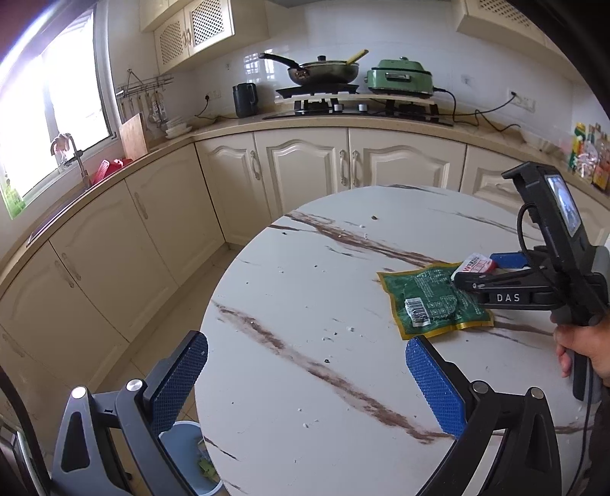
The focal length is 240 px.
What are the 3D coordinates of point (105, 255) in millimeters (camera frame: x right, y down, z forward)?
(-889, -59, 784)

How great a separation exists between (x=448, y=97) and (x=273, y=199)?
112.1 cm

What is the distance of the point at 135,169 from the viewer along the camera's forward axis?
2.673 ft

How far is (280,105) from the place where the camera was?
130.5 centimetres

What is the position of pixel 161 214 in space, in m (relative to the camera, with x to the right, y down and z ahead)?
(-0.736, -0.274, 1.036)

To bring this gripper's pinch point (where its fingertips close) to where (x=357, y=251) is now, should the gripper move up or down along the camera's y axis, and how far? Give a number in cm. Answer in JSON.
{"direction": "up", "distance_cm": 5.8}

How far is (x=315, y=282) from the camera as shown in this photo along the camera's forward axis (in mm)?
274

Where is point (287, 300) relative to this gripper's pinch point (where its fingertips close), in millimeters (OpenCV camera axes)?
(-21, -1, 128)

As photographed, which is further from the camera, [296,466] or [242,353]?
[242,353]

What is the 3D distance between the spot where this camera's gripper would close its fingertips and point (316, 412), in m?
0.088

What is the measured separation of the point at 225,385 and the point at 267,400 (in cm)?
4.2

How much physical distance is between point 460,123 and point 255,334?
3.834ft

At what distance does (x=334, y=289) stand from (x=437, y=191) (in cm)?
33.7

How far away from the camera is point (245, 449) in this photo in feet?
0.479

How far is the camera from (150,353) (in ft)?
3.359

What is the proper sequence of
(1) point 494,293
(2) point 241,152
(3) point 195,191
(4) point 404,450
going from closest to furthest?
1. (4) point 404,450
2. (1) point 494,293
3. (2) point 241,152
4. (3) point 195,191

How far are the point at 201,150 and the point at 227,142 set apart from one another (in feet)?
0.678

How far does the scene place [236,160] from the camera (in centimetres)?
105.4

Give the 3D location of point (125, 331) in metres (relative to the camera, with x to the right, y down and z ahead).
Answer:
(-0.928, 0.316, 0.938)

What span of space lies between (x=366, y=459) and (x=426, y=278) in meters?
0.196

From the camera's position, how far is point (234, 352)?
0.705 feet

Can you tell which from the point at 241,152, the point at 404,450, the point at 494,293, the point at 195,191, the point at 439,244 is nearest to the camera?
the point at 404,450

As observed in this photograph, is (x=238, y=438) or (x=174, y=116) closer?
(x=238, y=438)

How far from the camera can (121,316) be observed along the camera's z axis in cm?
90.9

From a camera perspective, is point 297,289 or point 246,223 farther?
point 246,223

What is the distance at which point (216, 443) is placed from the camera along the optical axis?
14.9cm

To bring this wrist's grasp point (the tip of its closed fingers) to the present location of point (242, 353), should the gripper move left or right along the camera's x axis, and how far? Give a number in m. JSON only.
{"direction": "left", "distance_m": 0.061}
